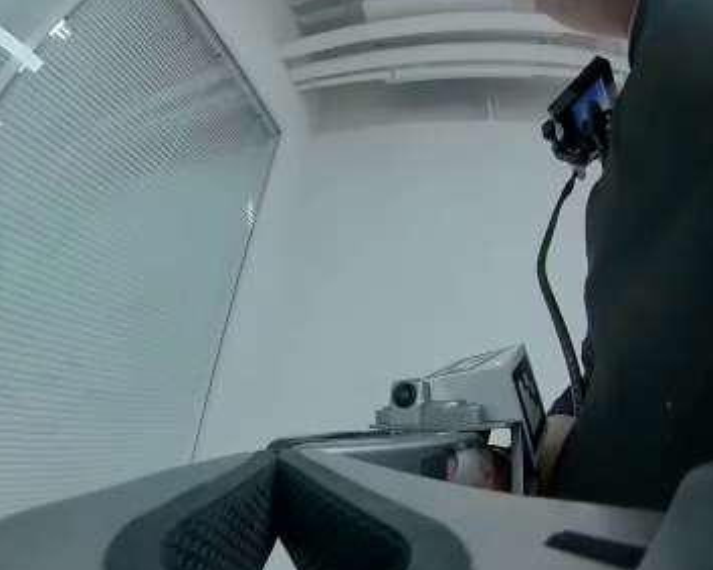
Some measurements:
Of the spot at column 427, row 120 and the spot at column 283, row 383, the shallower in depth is the spot at column 283, row 383.
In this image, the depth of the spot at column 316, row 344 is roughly 1268 mm.
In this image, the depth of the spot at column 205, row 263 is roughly 1092 mm.
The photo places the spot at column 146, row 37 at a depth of 713 mm.
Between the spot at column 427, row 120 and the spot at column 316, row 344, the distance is 1335 mm.
